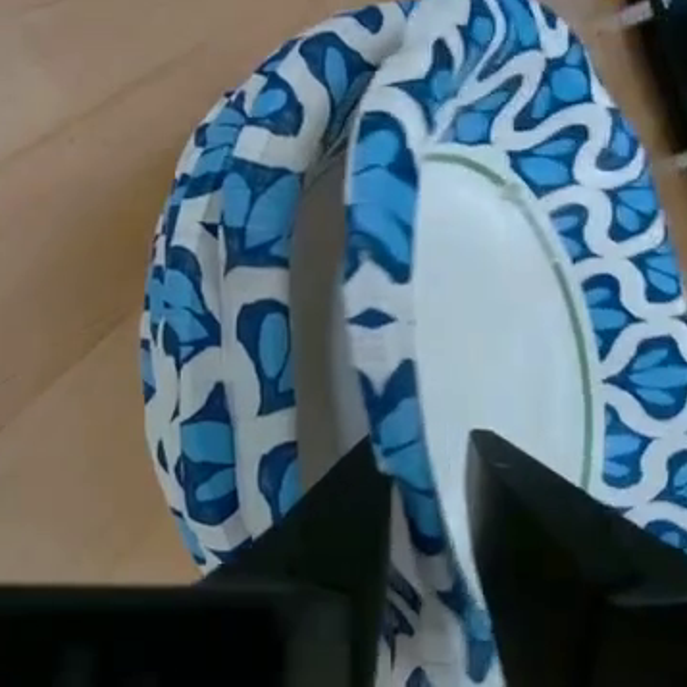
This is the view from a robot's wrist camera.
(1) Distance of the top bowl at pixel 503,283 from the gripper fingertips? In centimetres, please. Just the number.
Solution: 11
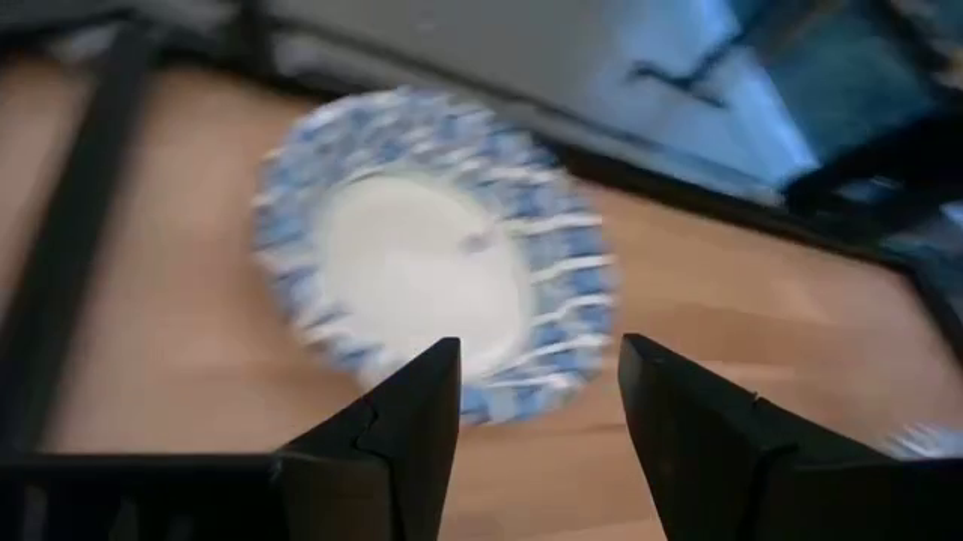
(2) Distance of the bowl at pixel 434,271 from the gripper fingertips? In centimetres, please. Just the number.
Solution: 16
